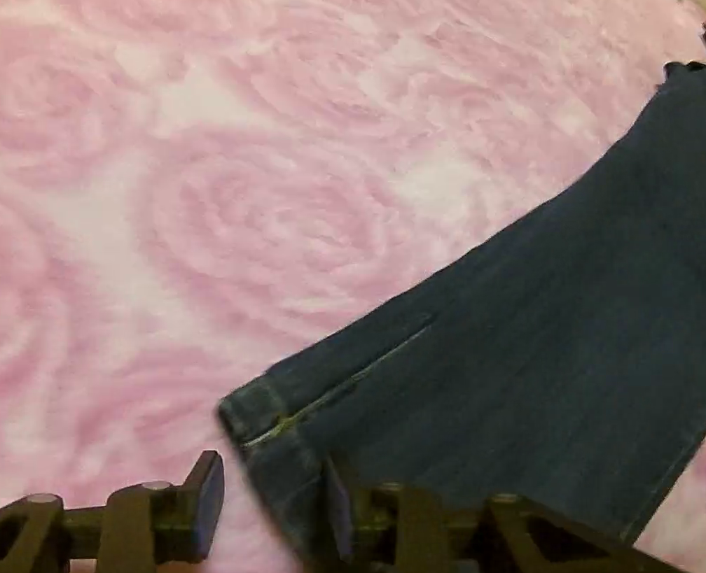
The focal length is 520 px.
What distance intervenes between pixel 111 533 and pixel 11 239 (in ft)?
0.513

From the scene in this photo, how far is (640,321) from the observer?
27.4 centimetres

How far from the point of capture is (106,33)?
0.248 meters

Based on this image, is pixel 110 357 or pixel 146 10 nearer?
pixel 110 357

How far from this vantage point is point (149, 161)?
0.717 ft

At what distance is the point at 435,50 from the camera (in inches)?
13.28

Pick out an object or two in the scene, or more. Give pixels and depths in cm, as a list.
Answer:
- pink blanket (81, 208): 19.7 cm

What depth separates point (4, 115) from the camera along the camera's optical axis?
0.668ft

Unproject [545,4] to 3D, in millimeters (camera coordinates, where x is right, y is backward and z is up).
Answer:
(217, -486, 315)

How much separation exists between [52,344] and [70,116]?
0.118 m

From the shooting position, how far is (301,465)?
0.171 metres

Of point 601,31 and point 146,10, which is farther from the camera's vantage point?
point 601,31

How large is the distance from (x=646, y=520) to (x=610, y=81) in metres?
0.406

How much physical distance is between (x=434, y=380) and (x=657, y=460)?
0.480 ft

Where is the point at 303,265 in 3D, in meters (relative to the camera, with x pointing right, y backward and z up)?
(-0.021, -0.221, 0.009)

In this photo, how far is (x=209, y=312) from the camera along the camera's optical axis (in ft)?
0.647

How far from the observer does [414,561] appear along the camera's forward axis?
0.074 meters

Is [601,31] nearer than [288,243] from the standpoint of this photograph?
No
